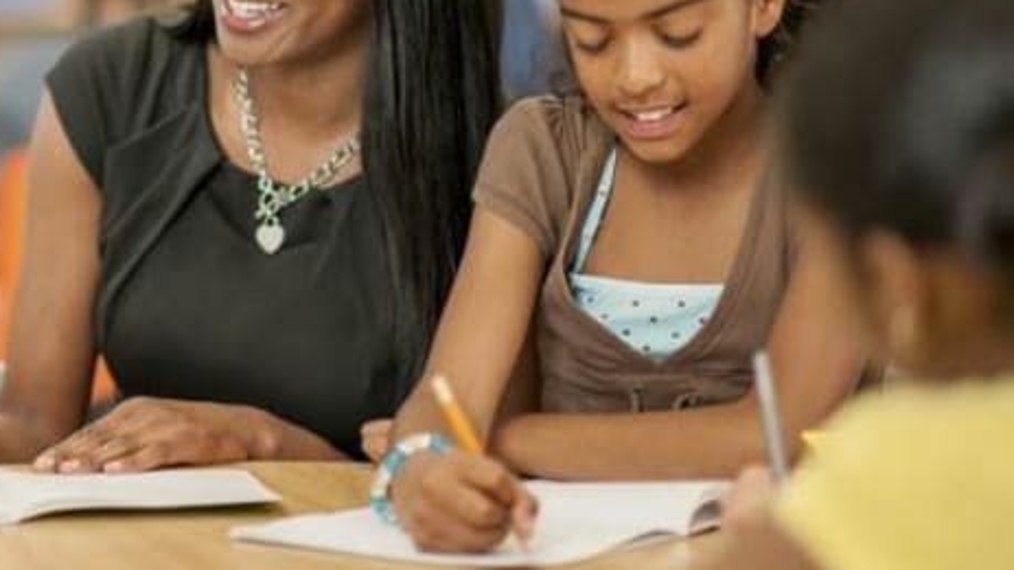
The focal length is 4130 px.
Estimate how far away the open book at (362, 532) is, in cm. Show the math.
Edge pixels: (240, 526), (707, 523)
Real size ≈ 26.3 cm
Size in pixels = √((707 − 240)² + (526 − 523)²) = 467 px
Distance from the camera = focal length × real size ÷ size in pixels = 4130 × 26.3 ÷ 467 = 232.6 cm
